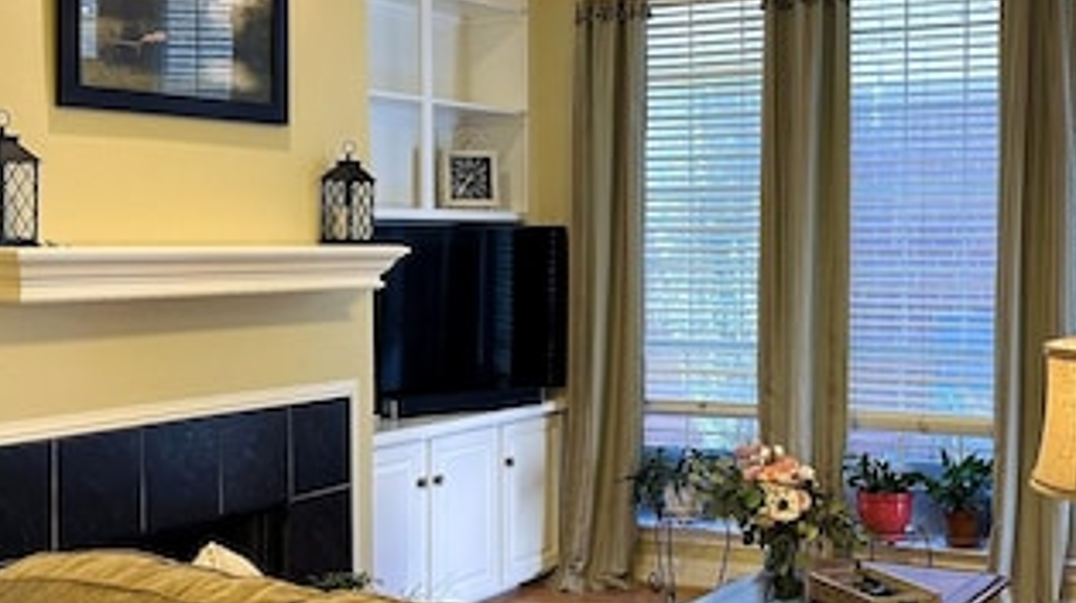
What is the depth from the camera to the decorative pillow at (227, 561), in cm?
271.4
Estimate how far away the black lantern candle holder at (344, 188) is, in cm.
463.7
